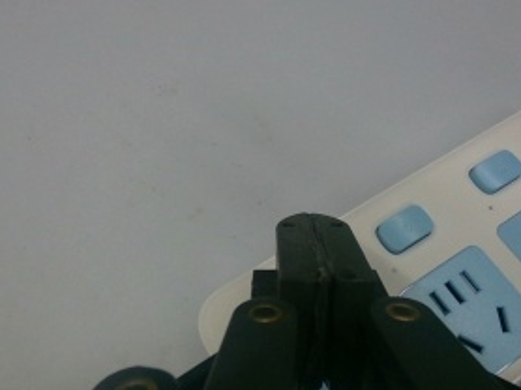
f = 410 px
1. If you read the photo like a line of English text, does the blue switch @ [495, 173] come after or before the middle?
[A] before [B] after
[B] after
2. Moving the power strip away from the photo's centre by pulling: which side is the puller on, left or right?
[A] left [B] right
[B] right
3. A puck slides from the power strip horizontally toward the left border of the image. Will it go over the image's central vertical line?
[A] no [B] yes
[B] yes
